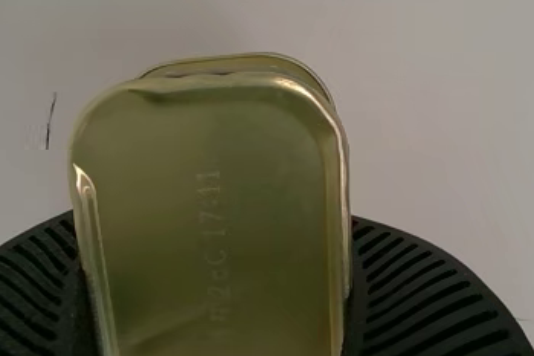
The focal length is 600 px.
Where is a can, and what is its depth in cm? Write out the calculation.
Pixel: (209, 176)
Opposite edges: (92, 299), (345, 288)
Span in pixels = √((345 - 92)² + (299 - 288)²) = 253 px
Actual span ≈ 4.6 cm
Depth = focal length · actual span / span in pixels = 600 · 4.6 / 253 = 10.9 cm
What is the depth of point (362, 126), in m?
0.201
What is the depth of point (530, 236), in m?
0.198
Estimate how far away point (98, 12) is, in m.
0.209
